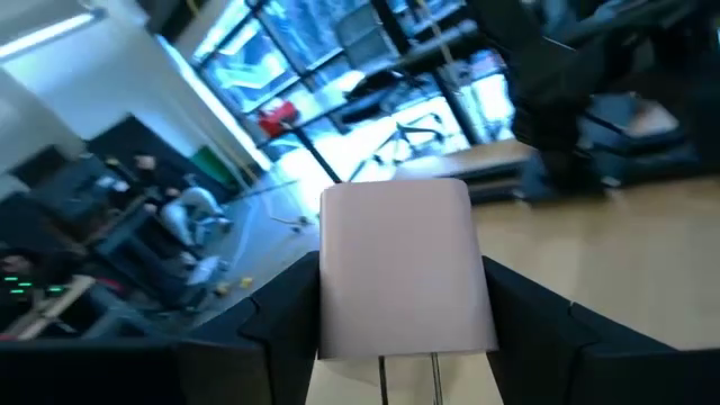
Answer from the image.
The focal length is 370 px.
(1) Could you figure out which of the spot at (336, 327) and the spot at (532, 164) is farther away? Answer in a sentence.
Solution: The spot at (532, 164) is the farther one.
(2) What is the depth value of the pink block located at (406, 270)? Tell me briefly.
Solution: Looks like 9 cm.
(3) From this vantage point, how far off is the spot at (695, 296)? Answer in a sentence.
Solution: Its depth is about 30 cm.
